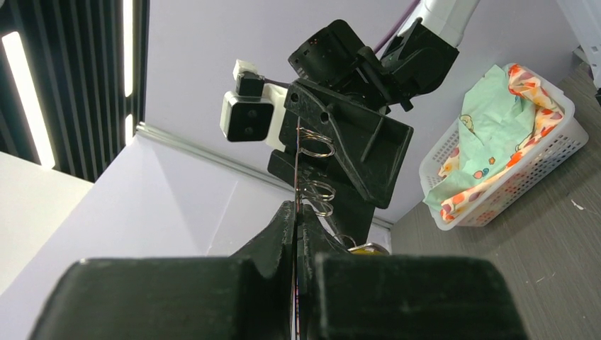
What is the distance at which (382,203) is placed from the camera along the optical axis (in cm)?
17.9

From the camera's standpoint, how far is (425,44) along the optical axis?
1.019 feet

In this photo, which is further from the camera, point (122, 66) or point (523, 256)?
point (122, 66)

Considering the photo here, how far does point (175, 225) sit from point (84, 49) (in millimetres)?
2260

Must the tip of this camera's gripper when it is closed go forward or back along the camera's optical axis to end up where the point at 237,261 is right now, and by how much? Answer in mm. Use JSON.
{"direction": "back", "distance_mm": 114}

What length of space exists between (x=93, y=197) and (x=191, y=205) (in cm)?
25.5

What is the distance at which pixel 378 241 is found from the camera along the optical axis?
1096mm

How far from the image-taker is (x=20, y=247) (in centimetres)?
76.5

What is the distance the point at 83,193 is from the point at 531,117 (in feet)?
3.795

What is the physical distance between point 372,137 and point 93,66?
3034 mm

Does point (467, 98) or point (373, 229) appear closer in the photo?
point (467, 98)

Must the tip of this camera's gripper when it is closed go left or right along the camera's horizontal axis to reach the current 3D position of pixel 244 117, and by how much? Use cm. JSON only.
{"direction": "left", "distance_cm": 4.7}

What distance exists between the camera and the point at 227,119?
0.890ft

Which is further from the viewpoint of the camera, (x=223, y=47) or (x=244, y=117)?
(x=223, y=47)

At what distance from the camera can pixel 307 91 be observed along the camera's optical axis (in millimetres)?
233

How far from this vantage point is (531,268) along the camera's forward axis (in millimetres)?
571

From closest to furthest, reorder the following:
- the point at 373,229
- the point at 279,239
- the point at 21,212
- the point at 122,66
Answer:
1. the point at 279,239
2. the point at 21,212
3. the point at 373,229
4. the point at 122,66

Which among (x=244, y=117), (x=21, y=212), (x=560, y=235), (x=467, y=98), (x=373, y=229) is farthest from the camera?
(x=373, y=229)

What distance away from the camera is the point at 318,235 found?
0.097m

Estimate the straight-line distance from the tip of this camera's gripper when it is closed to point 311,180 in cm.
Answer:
9.8

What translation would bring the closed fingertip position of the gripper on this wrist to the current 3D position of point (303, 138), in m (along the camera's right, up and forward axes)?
(0.005, 0.046, 0.113)

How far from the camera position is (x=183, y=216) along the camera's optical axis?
0.885m

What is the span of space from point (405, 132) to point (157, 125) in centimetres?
94.7

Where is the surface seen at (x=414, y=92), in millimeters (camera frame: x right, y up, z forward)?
(120, 84, 321)

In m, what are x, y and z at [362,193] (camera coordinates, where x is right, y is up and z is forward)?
(0.038, -0.013, 0.185)

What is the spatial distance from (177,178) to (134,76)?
2.822 meters

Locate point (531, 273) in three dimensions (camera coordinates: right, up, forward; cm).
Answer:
(43.4, -19.1, 56.7)
